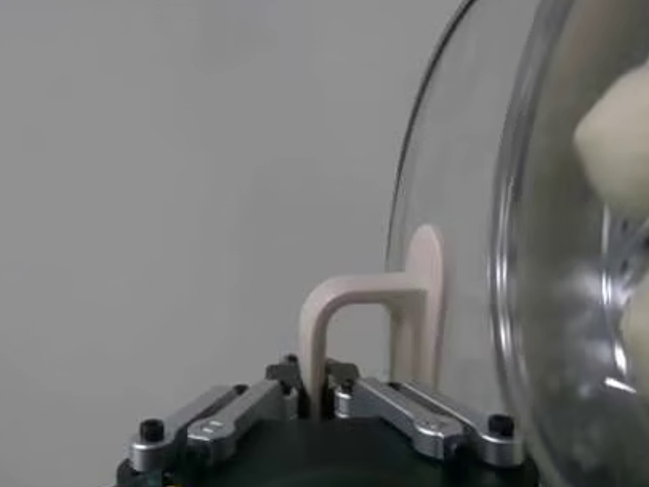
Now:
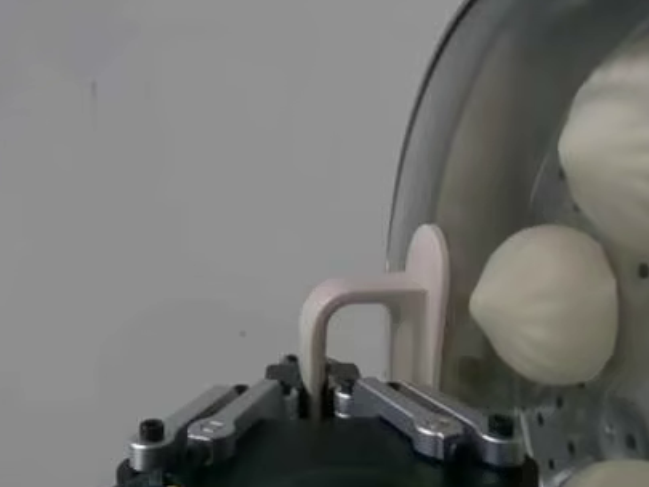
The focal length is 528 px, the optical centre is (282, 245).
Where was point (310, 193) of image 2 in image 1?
[416, 81]
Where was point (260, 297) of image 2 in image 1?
[356, 176]
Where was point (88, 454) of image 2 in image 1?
[184, 300]
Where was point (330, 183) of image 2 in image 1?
[437, 74]
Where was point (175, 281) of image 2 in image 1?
[280, 151]
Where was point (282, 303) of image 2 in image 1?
[376, 185]
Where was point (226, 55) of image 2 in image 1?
out of view
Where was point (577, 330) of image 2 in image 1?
out of view
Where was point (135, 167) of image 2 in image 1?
[258, 40]
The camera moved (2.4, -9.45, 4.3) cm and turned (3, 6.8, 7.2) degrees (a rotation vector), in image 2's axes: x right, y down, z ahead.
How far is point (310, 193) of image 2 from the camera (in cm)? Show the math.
In image 1: (416, 81)
Lens distortion: small
With the camera's turn undone = (416, 81) rotated by (-3, -6.8, -7.2) degrees = (331, 103)
Parallax in y = 103 - 193 = -90 px
Pixels from centre = 103 - 245 = -142 px
Depth = (focal length * move down - pixels from centre * move ahead) / parallax = (528 * (-9.45) - (-142) * 4.3) / (-90) = (-4989.6 - (-610.6)) / (-90) = -4379 / (-90) = 48.7 cm
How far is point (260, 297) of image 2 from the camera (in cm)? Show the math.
In image 1: (356, 176)
Lens distortion: small
With the camera's turn undone = (356, 176) rotated by (-3, -6.8, -7.2) degrees = (285, 200)
Parallax in y = 200 - 297 = -97 px
Pixels from centre = 200 - 245 = -45 px
Depth = (focal length * move down - pixels from centre * move ahead) / parallax = (528 * (-9.45) - (-45) * 4.3) / (-97) = (-4989.6 - (-193.5)) / (-97) = -4796.1 / (-97) = 49.4 cm
